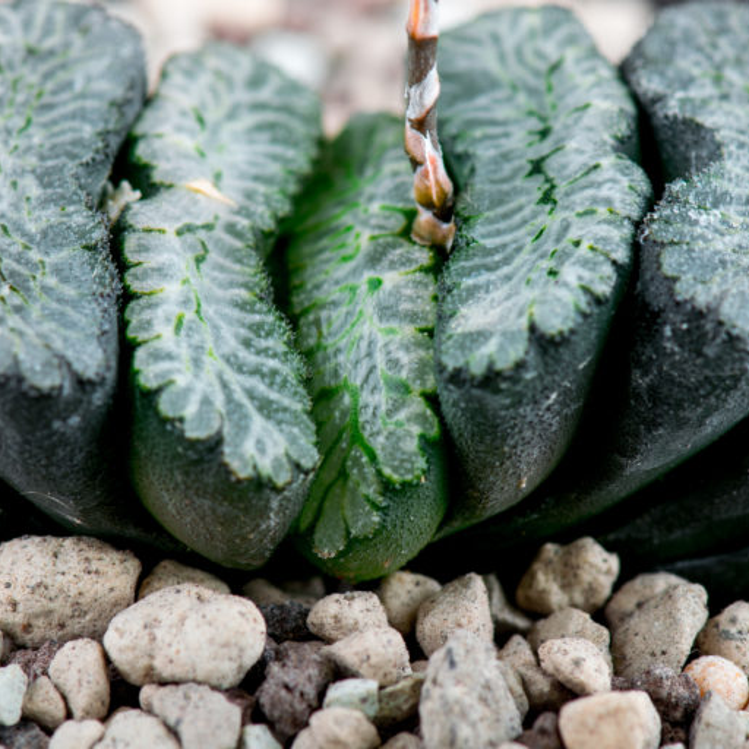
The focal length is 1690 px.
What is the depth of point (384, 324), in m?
0.07
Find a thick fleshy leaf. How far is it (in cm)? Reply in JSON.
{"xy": [528, 240], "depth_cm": 7.0}
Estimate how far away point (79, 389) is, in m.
0.07
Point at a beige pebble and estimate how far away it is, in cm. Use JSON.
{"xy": [56, 587], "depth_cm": 7.2}
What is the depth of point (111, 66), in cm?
7.7
